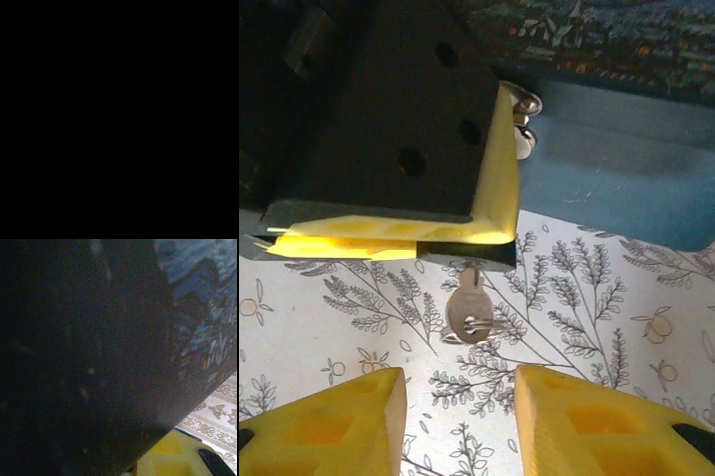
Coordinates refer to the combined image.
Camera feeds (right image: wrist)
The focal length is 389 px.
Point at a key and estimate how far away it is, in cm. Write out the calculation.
Pixel: (466, 308)
Edges: (468, 344), (472, 267)
Apparent span = sqrt((472 - 468)**2 + (344 - 267)**2) = 77 px
Real span ~ 2.2 cm
Distance from the camera = focal length * real span / apparent span = 389 * 2.2 / 77 = 11.1 cm
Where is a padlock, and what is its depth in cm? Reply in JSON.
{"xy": [524, 119], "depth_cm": 11.1}
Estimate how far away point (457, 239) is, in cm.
9.6
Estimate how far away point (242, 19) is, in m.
0.061
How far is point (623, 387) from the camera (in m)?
0.168
